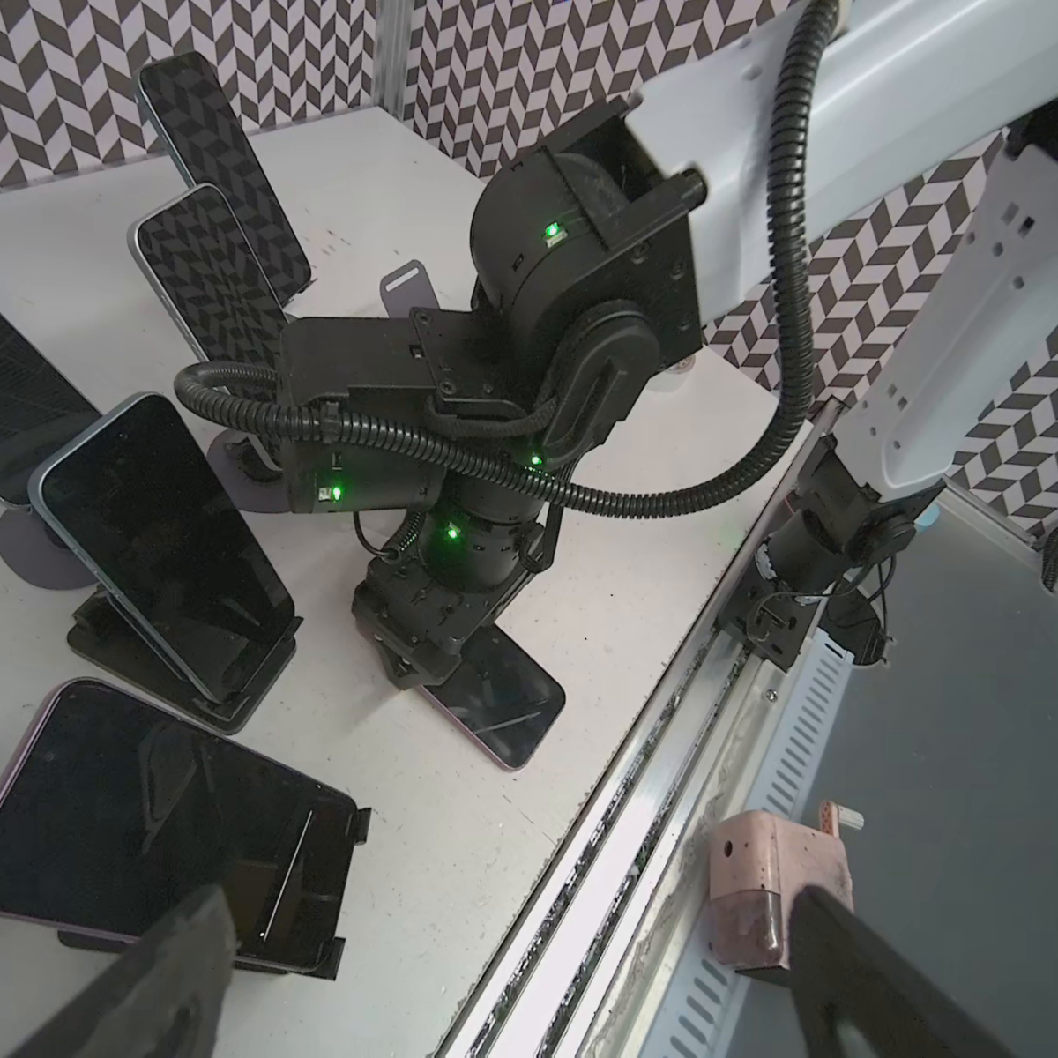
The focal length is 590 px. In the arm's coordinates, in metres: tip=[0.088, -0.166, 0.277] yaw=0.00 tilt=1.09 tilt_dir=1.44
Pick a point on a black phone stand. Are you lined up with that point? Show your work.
Black phone stand: pixel (108, 641)
Going straight down, the gripper lands at: (369, 993)
Gap right in the image: about -0.174 m
Gap up in the image: about 0.165 m
Image right, in the arm's axes = (cos(yaw), sin(yaw)) = (cos(0.00), sin(0.00)) = (1.000, 0.000)
Image up, in the arm's axes = (-sin(yaw), cos(yaw)) = (0.000, 1.000)
Move = gap right * image right + gap up * image up = -0.174 * (1.000, 0.000) + 0.165 * (0.000, 1.000) = (-0.174, 0.165) m
Target = tip + move = (0.088, -0.166) + (-0.174, 0.165) = (-0.086, -0.001) m
Distance to move = sqrt((-0.174)^2 + 0.165^2) = 0.240 m
Lined up (within 0.02 m)? 0.240 >= 0.02, so no
